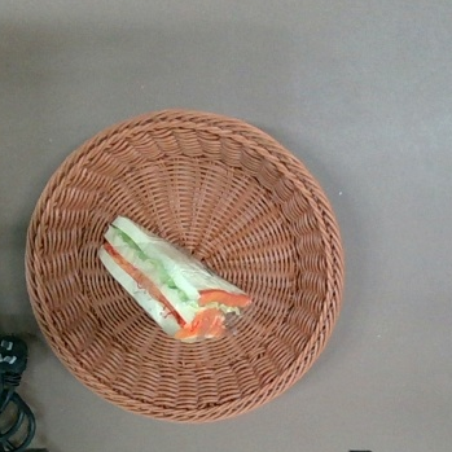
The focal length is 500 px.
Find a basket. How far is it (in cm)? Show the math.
Location: (263, 175)
Opposite edges: (27, 248), (342, 283)
Span in the image = √((342 - 27)² + (283 - 248)²) = 317 px
Real span ≈ 29.0 cm
Distance from the camera = focal length · real span / span in the image = 500 · 29.0 / 317 = 45.7 cm
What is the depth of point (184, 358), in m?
0.528
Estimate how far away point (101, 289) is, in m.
0.511
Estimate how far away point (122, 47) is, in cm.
46.0
